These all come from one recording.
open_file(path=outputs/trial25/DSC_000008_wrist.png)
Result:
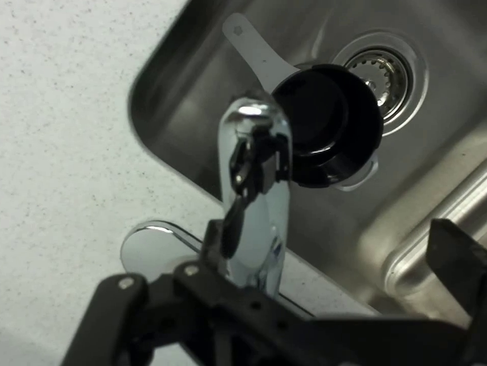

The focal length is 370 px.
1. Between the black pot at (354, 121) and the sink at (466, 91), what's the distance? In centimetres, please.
About 14.1 cm, straight-line.
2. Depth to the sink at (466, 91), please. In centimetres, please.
Depth: 40.8 cm.
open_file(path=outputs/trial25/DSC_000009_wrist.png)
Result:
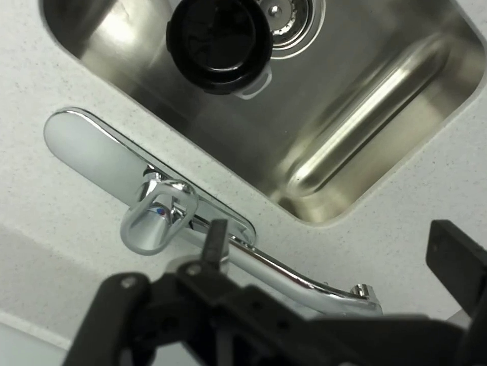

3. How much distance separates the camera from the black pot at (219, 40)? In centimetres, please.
That's 42.1 cm.
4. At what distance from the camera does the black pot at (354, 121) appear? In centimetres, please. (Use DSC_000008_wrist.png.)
Around 38.2 cm.
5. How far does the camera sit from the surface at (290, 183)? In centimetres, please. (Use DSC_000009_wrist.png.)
Estimated at 55.2 cm.
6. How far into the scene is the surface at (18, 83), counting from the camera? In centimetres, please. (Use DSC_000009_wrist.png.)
I'd say 35.2 cm.
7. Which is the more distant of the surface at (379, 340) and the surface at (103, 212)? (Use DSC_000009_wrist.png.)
The surface at (103, 212), by depth.
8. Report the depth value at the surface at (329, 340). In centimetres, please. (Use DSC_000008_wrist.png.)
About 7.6 cm.
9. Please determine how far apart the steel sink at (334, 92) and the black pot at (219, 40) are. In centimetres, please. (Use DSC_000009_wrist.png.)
Approximately 18.7 cm.
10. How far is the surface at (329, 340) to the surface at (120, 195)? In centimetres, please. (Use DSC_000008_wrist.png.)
Roughly 24.1 cm in a straight line.
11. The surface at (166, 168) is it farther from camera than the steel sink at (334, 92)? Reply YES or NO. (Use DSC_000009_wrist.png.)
NO
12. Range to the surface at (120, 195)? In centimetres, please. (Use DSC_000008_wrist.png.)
28.9 cm or so.
